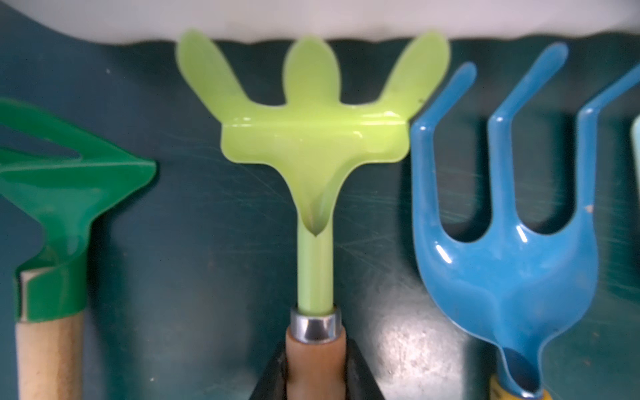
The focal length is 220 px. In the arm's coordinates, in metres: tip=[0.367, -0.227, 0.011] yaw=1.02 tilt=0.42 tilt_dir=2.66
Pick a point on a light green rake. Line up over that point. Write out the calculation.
Light green rake: at (314, 145)
Going straight down, the gripper lands at: (317, 335)
Gap right in the image: about -0.001 m
Gap up in the image: about 0.073 m
Image right, in the arm's axes = (cos(yaw), sin(yaw)) = (cos(1.02), sin(1.02)) = (0.523, 0.852)
Image up, in the arm's axes = (-sin(yaw), cos(yaw)) = (-0.852, 0.523)
Move = gap right * image right + gap up * image up = -0.001 * (0.523, 0.852) + 0.073 * (-0.852, 0.523) = (-0.063, 0.037) m
New position = tip + move = (0.367, -0.227) + (-0.063, 0.037) = (0.304, -0.190) m
Distance to move = sqrt((-0.063)^2 + 0.037^2) = 0.073 m
Lined up before the move (within 0.02 m)? 0.073 >= 0.02, so no
